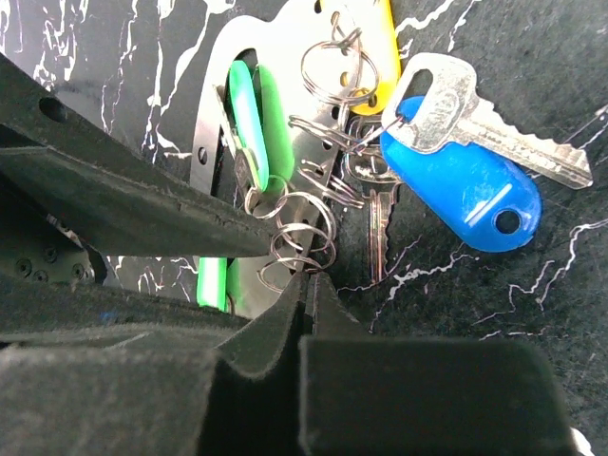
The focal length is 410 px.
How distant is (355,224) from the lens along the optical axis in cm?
13.6

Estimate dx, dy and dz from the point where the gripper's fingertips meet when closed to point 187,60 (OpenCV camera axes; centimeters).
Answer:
(-5.3, -9.2, 3.4)

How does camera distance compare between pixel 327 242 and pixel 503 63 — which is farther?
pixel 327 242

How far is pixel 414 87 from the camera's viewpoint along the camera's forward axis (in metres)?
0.111

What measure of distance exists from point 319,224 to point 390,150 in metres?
0.043

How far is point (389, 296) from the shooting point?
13.3 centimetres

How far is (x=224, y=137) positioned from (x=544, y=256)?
12.9cm

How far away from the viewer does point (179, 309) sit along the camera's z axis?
0.387 ft

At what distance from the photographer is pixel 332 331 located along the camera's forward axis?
3.55 inches

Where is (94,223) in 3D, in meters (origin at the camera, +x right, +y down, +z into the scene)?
(-0.070, -0.001, 0.143)

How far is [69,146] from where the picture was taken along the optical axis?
0.120 meters

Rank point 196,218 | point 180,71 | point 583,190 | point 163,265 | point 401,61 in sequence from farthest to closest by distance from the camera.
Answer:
1. point 163,265
2. point 180,71
3. point 196,218
4. point 401,61
5. point 583,190

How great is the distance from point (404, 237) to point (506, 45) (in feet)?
0.190

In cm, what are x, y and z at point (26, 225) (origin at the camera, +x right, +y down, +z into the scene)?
(-9.0, -0.1, 13.9)

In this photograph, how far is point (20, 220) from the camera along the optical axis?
5.39 inches

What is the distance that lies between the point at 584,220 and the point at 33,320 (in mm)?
129

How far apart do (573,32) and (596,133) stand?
2.2cm

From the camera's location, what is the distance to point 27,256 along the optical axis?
0.460 ft

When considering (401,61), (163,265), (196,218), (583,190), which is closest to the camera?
(583,190)

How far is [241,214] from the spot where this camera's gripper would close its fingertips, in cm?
3.4

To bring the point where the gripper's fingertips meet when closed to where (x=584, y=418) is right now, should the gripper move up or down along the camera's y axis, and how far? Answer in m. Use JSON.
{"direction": "down", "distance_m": 0.029}

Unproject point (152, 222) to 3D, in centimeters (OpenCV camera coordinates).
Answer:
(-5.0, -0.2, 13.9)

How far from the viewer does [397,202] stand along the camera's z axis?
0.123m

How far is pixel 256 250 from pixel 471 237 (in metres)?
0.077

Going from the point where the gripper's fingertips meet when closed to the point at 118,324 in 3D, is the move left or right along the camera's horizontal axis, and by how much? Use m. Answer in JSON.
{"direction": "left", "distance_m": 0.050}

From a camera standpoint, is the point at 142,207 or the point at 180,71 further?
the point at 180,71

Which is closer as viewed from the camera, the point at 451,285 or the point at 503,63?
the point at 503,63
